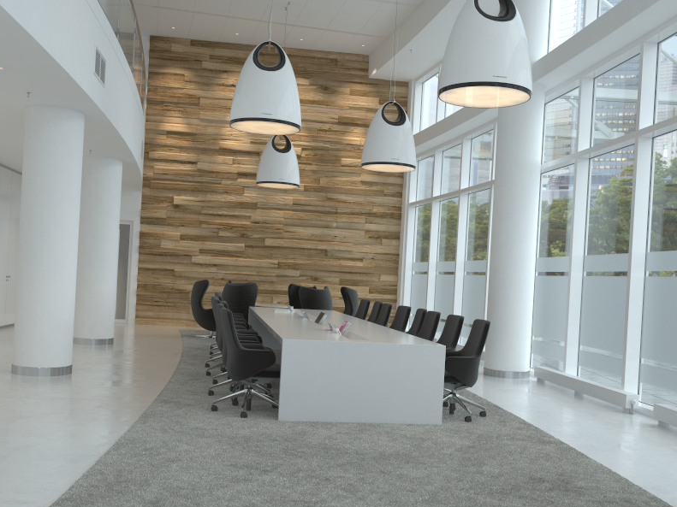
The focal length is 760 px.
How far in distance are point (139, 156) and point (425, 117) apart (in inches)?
284

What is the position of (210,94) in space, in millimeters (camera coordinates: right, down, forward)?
(-3001, -3713, 17890)

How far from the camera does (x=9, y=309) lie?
49.0 ft

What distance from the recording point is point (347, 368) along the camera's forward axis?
6.78 metres

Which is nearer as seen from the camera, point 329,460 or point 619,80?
point 329,460

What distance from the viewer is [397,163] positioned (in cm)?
1163

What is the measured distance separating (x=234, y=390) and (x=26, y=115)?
4.11 meters

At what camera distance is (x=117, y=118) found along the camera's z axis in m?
10.0

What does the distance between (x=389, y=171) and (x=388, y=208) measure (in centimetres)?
603

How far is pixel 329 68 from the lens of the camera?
59.9ft

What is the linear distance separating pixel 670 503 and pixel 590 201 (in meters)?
6.11

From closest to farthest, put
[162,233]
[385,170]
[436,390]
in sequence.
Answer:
[436,390], [385,170], [162,233]

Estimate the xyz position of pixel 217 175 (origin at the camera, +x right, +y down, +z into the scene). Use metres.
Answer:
(-2.82, -1.82, 17.83)

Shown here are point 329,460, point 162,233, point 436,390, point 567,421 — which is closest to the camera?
point 329,460

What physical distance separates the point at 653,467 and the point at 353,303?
9.58 metres

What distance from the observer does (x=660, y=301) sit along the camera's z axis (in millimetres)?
8380

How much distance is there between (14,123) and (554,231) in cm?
768

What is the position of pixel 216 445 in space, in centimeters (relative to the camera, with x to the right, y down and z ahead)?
(-90, 143, 559)

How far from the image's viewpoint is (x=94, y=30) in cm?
825

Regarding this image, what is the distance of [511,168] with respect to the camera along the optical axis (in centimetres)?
1106

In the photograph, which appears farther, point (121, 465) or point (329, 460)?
point (329, 460)

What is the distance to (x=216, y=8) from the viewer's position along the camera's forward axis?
1576 cm

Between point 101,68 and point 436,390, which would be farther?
point 101,68
